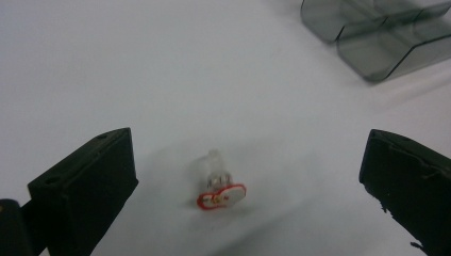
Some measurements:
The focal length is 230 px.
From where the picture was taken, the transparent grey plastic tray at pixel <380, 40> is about twenty-four centimetres away.
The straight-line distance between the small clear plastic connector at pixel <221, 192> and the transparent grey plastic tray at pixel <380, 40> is twenty-four centimetres.
